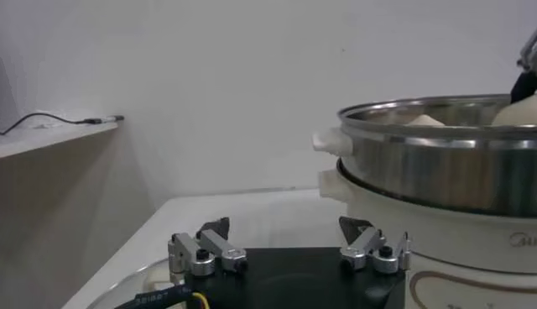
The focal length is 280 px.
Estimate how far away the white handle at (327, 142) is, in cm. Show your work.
Physical size ~ 4.6 cm
Opposite edges: (312, 142), (351, 142)
Apparent size = 351 - 312 = 39 px
Distance = focal length * physical size / apparent size = 280 * 4.6 / 39 = 33.0 cm
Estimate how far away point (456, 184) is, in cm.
22.9
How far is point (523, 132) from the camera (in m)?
0.20
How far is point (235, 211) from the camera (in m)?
0.60
